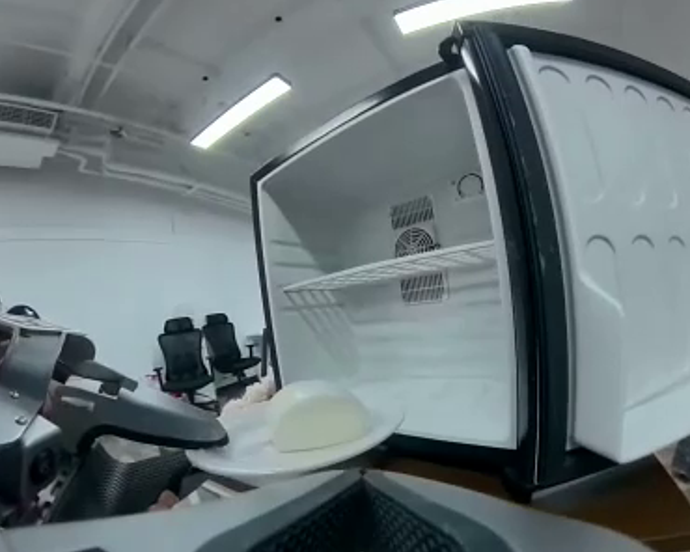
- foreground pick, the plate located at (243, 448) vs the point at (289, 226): plate located at (243, 448)
